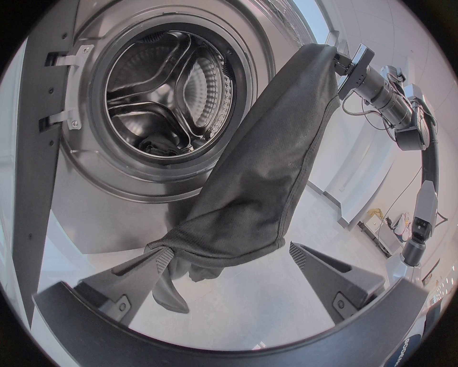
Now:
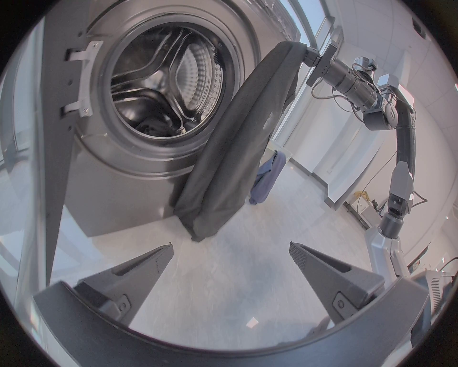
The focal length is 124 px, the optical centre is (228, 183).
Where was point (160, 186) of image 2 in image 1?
[162, 210]
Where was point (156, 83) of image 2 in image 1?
[163, 97]
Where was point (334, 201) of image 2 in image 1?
[348, 222]
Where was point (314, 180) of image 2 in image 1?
[326, 199]
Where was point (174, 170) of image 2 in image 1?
[178, 193]
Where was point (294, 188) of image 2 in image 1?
[306, 208]
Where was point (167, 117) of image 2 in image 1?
[174, 134]
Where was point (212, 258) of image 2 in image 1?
[215, 289]
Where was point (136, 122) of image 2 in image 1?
[141, 138]
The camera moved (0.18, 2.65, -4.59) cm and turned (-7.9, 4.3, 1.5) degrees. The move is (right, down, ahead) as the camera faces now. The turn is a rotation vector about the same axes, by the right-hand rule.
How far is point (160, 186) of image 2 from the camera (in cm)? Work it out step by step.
Match in image 1: (162, 210)
Lens distortion: too large to triangulate
Depth ~ 34.3 cm
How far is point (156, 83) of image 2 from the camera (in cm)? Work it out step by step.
Match in image 1: (163, 97)
Lens distortion: too large to triangulate
Depth ~ 34.7 cm
